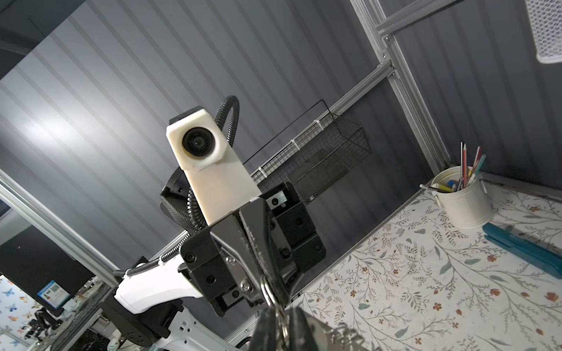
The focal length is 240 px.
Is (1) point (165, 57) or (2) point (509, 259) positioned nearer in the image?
(2) point (509, 259)

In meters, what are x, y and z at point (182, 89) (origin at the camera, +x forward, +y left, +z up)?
(0.643, 0.262, 0.213)

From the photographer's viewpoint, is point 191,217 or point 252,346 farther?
point 191,217

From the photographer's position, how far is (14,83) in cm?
57.9

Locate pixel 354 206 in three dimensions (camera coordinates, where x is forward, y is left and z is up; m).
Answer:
(0.813, -0.251, -0.099)

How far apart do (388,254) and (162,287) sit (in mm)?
588

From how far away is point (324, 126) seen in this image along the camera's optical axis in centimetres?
71.4

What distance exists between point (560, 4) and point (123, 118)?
2.654 ft

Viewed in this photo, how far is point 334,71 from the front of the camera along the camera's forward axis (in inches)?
27.77

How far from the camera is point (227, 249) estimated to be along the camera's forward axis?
14.9 cm

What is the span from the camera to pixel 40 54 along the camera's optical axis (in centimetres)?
57.5

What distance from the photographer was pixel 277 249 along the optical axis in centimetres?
17.1

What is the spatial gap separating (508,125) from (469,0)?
0.914 feet

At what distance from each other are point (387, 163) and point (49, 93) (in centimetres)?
96.0

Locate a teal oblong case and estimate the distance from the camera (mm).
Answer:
(528,249), 443 mm

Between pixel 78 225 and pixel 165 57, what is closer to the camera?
pixel 165 57

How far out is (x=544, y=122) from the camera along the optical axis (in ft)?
1.58

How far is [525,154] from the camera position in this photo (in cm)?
56.2
